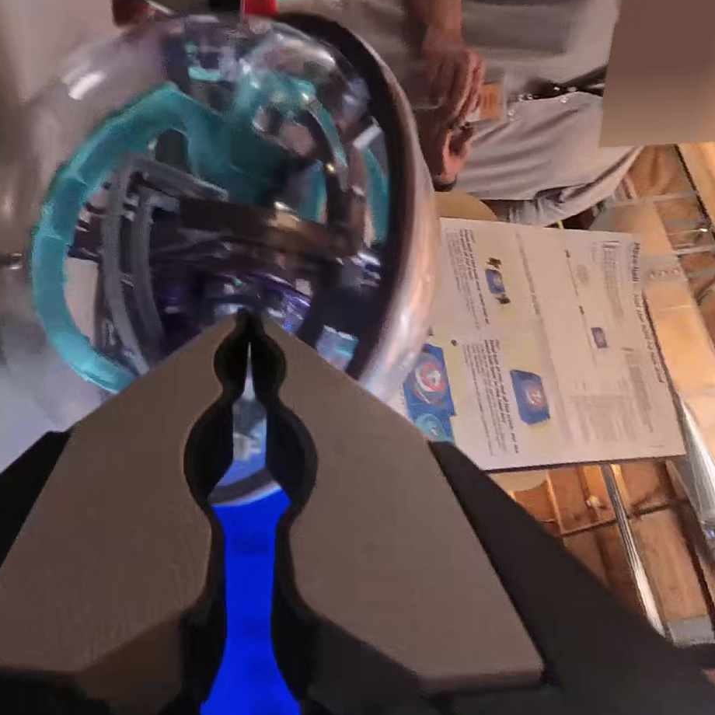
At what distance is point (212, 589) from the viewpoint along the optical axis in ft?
0.229

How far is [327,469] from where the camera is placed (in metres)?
0.090

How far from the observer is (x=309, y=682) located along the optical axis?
0.075 metres

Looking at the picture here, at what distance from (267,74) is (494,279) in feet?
1.938

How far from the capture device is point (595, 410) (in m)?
0.755

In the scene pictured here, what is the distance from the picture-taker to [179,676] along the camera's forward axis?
6.8 cm

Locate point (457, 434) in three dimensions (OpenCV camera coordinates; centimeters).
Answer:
(9.3, 7.9, 65.0)

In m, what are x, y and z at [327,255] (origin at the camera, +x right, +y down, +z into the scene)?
(-0.009, -0.025, 0.157)

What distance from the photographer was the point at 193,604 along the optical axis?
0.221ft

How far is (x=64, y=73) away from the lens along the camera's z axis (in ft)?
0.577

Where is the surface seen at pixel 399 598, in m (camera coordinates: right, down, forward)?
(0.004, 0.028, 0.072)

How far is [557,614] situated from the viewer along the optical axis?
73 millimetres

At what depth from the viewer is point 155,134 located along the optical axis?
0.531 ft
